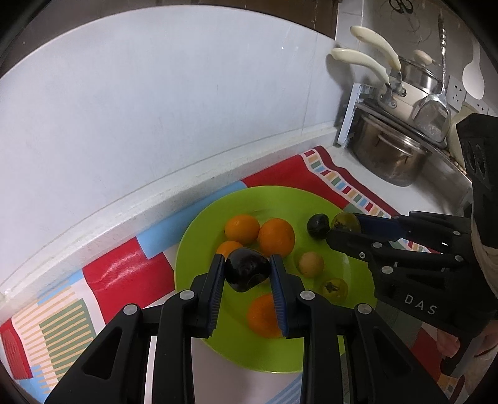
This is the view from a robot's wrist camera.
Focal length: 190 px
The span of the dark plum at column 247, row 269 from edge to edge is 1.1 inches.
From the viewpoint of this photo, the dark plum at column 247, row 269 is 4.2 inches away.
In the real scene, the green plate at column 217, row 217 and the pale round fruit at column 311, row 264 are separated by 4.6 inches, point to point.
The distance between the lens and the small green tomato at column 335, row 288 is 6.0 inches.
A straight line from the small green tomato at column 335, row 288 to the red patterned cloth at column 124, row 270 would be 8.6 inches long.
